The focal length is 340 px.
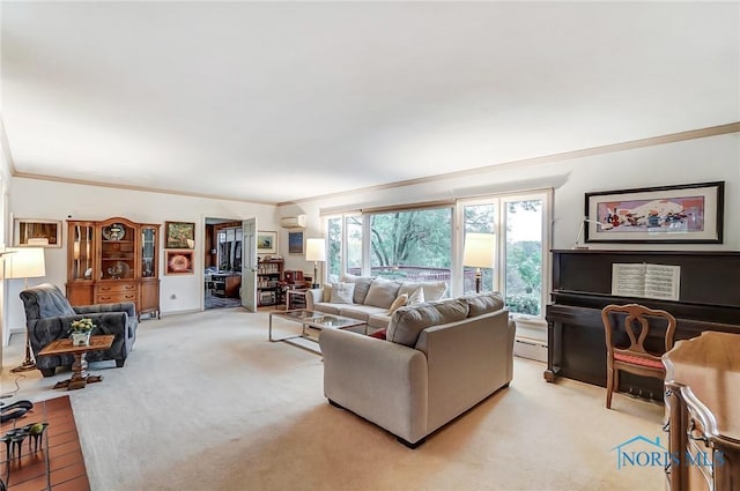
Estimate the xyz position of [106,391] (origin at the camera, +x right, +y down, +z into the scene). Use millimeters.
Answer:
(-2347, 1300, 2996)

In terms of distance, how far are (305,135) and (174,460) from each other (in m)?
2.73

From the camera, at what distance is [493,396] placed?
3.01 metres

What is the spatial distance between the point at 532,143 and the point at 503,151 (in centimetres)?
34

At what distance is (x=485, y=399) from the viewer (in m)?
2.94

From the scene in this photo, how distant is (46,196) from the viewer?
519 centimetres

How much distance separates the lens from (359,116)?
278cm

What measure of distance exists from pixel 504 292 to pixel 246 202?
5.69 m

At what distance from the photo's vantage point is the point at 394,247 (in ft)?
18.8

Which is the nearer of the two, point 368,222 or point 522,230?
point 522,230

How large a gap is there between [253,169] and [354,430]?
3572 mm

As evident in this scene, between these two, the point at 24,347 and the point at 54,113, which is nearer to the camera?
the point at 54,113

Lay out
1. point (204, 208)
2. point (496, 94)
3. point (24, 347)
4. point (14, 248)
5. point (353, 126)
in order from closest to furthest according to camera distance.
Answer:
1. point (496, 94)
2. point (353, 126)
3. point (14, 248)
4. point (24, 347)
5. point (204, 208)

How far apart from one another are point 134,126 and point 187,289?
14.2 ft

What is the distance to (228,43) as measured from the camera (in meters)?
1.78

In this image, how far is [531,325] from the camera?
4.04 m

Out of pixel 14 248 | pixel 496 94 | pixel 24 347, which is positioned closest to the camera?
pixel 496 94

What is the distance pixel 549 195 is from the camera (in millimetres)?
3873

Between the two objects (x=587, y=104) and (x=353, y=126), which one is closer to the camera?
(x=587, y=104)

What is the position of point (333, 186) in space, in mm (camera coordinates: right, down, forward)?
(-636, -1030, 5863)

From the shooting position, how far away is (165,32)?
5.54 feet

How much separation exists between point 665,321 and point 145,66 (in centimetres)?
417

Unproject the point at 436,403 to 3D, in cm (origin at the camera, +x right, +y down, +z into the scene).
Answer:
(46, 110, 233)
